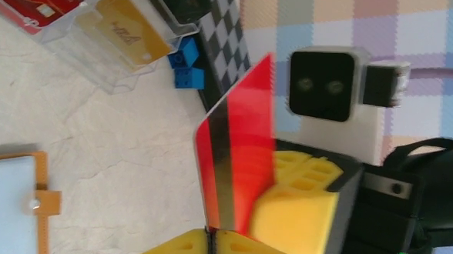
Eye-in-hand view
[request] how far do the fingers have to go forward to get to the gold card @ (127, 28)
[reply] It's 9.3 inches.
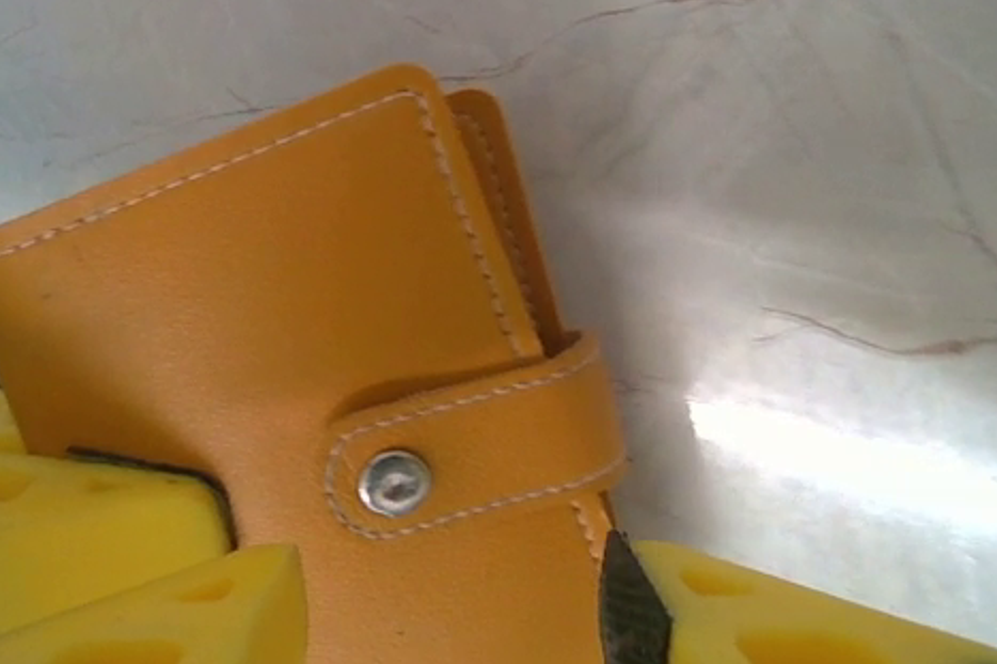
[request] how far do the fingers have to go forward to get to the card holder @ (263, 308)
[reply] It's 1.2 inches.
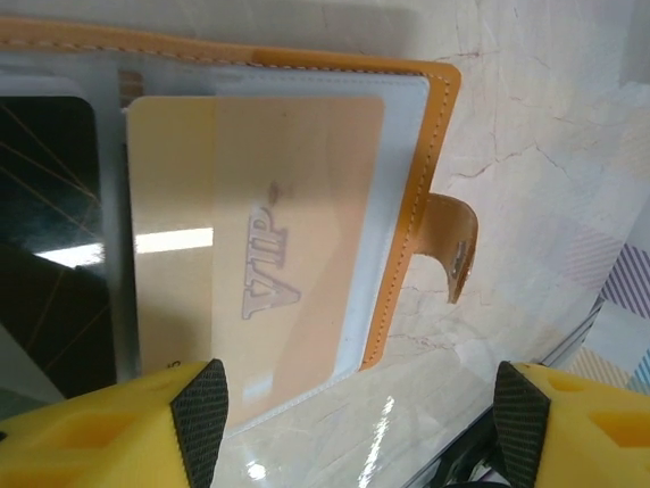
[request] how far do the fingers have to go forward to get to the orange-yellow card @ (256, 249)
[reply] It's 0.5 inches.
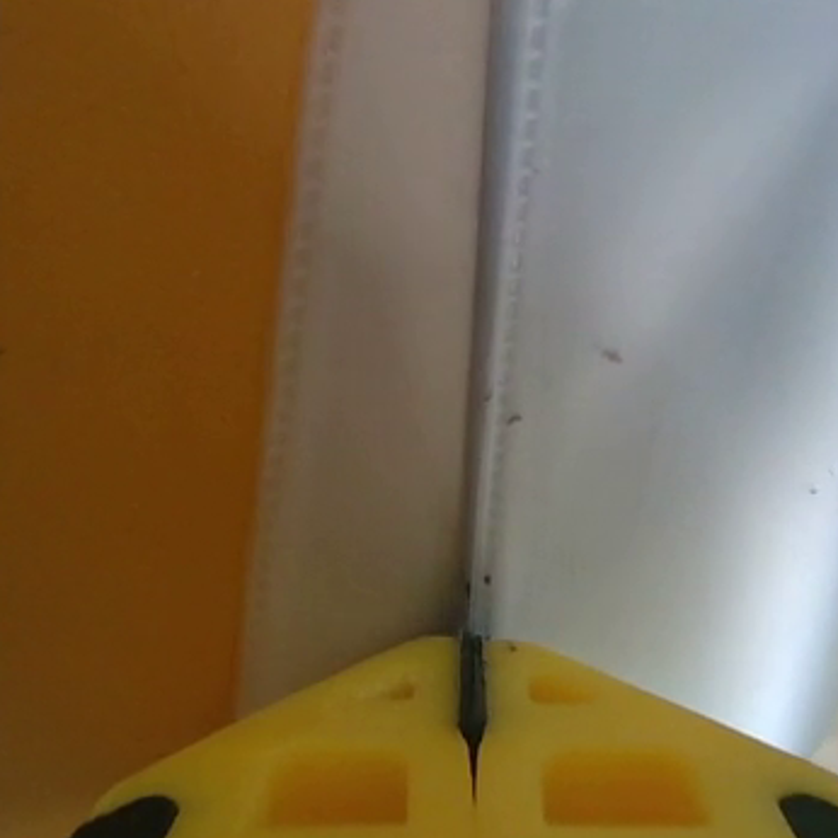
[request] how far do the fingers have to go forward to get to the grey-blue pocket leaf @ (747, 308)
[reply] It's 0.9 inches.
